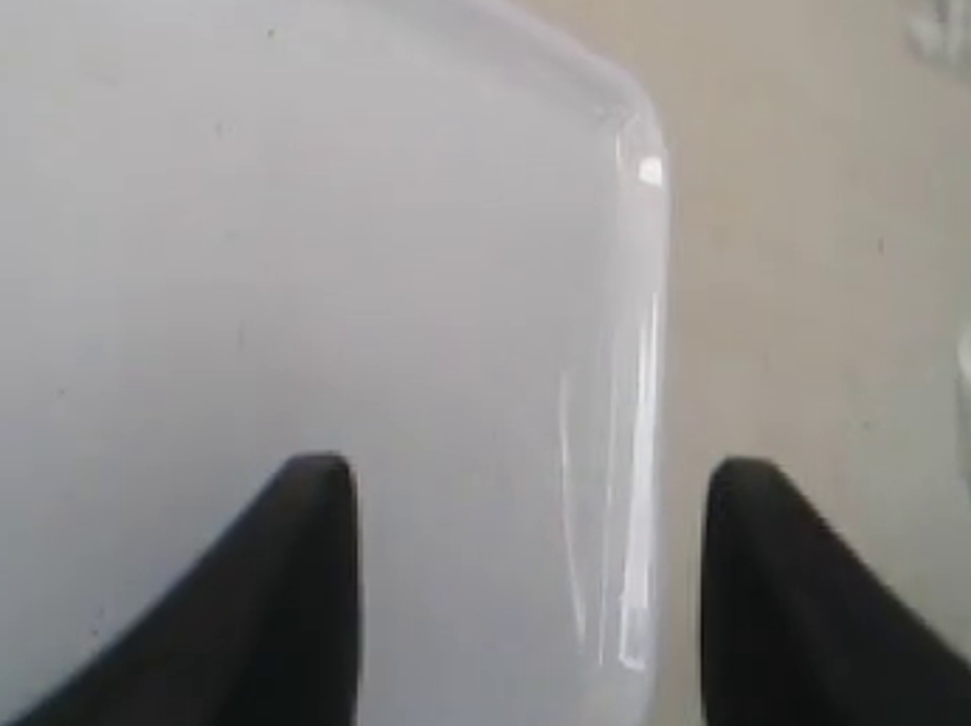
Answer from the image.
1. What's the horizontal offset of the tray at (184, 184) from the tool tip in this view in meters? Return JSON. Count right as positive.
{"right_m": -0.070}
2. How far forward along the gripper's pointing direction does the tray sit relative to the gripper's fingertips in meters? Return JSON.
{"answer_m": 0.162}
